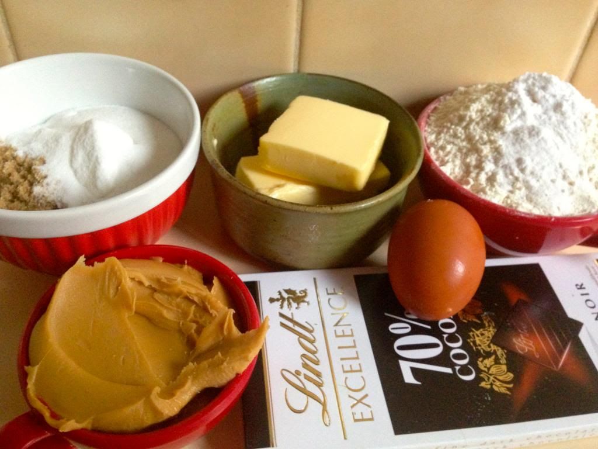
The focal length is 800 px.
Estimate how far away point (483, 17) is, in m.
0.429
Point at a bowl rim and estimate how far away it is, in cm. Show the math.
Pixel: (298, 206)
Opposite edges: (201, 136), (419, 171)
Span in the image = √((419 - 201)² + (171 - 136)²) = 221 px
True span ≈ 10.4 cm
Depth = focal length × true span / span in the image = 800 × 10.4 / 221 = 37.6 cm
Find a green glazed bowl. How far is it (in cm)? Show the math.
Pixel: (298, 220)
Opposite edges: (203, 128), (397, 217)
Span in the image = √((397 - 203)² + (217 - 128)²) = 213 px
True span ≈ 10.7 cm
Depth = focal length × true span / span in the image = 800 × 10.7 / 213 = 40.2 cm
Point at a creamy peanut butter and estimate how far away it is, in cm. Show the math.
Pixel: (131, 345)
Opposite edges: (27, 372), (266, 318)
Span in the image = √((266 - 27)² + (372 - 318)²) = 245 px
True span ≈ 10.2 cm
Depth = focal length × true span / span in the image = 800 × 10.2 / 245 = 33.3 cm
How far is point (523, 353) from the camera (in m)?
0.381
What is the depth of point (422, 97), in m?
0.465
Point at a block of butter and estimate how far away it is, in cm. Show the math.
Pixel: (304, 188)
Opposite edges: (235, 176), (383, 189)
Span in the image = √((383 - 235)² + (189 - 176)²) = 149 px
True span ≈ 7.6 cm
Depth = focal length × true span / span in the image = 800 × 7.6 / 149 = 40.8 cm
